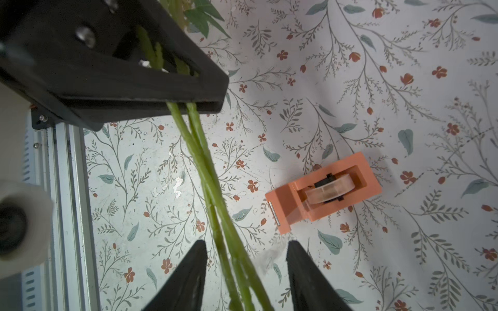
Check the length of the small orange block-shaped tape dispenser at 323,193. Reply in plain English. The span of the small orange block-shaped tape dispenser at 323,193 along its longest direction is 4.4 inches.
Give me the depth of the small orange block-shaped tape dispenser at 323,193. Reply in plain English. The distance between the lens and the small orange block-shaped tape dispenser at 323,193 is 7.0 inches.
